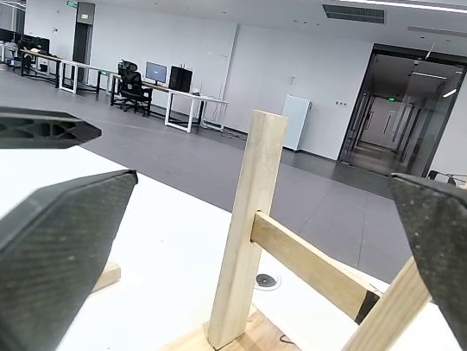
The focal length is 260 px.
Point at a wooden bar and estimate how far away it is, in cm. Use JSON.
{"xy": [353, 295], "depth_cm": 18.0}
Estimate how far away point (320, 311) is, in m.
0.34
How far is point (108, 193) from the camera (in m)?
0.07
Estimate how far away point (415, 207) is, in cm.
7.5
